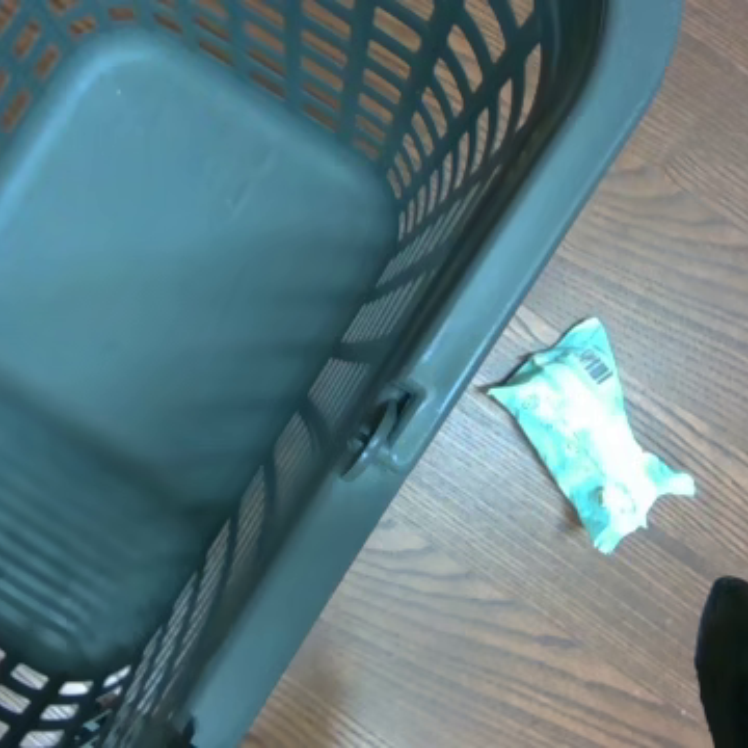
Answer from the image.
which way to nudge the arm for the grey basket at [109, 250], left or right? left
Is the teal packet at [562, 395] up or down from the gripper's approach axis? down
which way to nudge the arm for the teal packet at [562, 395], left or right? right
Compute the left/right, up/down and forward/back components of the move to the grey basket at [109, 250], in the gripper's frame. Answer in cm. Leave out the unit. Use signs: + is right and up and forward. -14.1, -4.1, 33.8
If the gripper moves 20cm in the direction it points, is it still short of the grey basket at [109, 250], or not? yes
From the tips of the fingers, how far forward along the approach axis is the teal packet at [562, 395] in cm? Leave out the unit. 31.7
